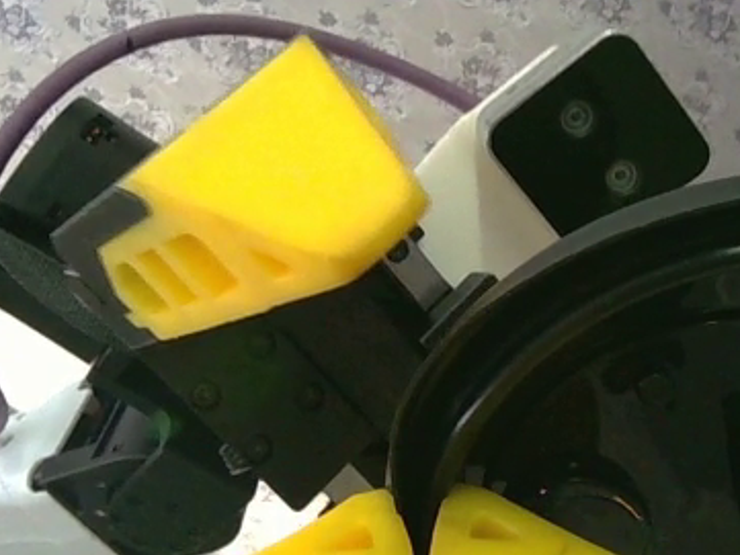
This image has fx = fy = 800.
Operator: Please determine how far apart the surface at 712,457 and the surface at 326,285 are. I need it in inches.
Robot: 2 in
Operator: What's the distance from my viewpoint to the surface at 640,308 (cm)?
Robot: 9 cm
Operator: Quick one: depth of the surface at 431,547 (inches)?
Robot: 3 in
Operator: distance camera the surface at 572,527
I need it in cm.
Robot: 9 cm
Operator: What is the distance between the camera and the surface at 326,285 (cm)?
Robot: 10 cm
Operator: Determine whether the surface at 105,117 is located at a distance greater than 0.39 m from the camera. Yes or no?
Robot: No
